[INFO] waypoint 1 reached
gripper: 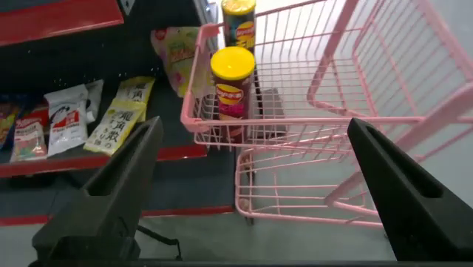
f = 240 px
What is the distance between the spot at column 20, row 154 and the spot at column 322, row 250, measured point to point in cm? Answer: 109.3 cm
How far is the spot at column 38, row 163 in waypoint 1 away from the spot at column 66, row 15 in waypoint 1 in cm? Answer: 59.8 cm
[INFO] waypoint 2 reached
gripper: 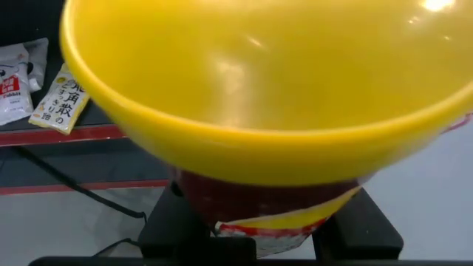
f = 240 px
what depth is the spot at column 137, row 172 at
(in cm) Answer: 96.7 cm
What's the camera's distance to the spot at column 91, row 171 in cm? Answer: 97.9 cm
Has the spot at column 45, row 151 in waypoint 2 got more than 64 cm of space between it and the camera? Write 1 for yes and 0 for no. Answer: 1
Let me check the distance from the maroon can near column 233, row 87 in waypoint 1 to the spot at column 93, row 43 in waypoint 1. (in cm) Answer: 59.2 cm
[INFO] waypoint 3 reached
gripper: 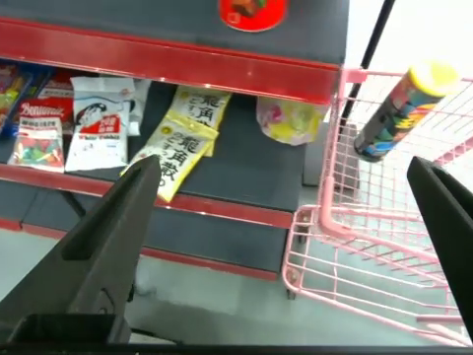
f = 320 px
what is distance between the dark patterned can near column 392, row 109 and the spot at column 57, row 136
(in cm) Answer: 67.3 cm
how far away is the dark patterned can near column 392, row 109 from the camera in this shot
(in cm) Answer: 47.8 cm
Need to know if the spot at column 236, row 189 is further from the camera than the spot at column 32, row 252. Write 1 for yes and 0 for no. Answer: 0
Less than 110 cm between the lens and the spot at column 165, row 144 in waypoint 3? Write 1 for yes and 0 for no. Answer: 1
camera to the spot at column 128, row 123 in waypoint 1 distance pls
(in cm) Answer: 71.7 cm
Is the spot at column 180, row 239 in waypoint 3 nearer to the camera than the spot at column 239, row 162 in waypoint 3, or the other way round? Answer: The spot at column 239, row 162 in waypoint 3
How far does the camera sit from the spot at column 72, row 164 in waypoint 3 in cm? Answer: 71.7 cm
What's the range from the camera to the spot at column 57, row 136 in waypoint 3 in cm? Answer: 72.5 cm
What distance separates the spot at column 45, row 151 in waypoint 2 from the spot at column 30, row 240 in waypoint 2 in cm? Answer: 35.6 cm
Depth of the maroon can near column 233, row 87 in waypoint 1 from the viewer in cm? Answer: 37.3 cm
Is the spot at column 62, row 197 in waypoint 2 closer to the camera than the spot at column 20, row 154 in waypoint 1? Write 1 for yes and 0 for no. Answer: 0
